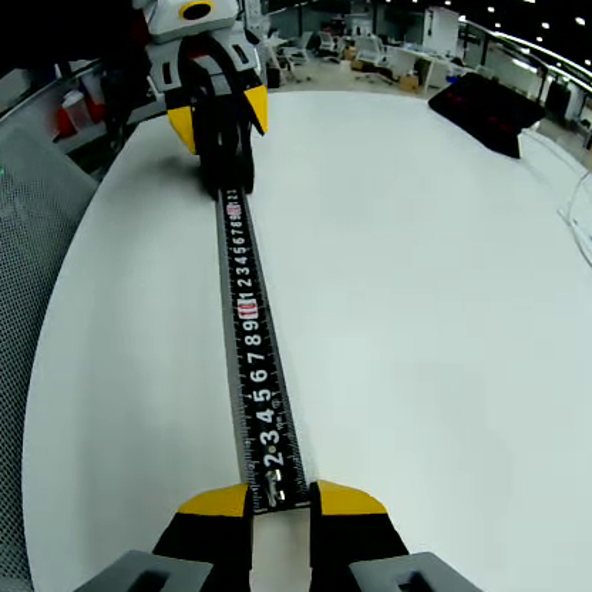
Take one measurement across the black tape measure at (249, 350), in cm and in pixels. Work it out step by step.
Actual size: about 2.6 cm
Edges: (228, 355), (277, 345)
Size in pixels = sqrt((277 - 228)^2 + (355 - 345)^2) = 50 px
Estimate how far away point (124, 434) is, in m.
0.140
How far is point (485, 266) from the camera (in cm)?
18.8
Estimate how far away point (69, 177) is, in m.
0.269
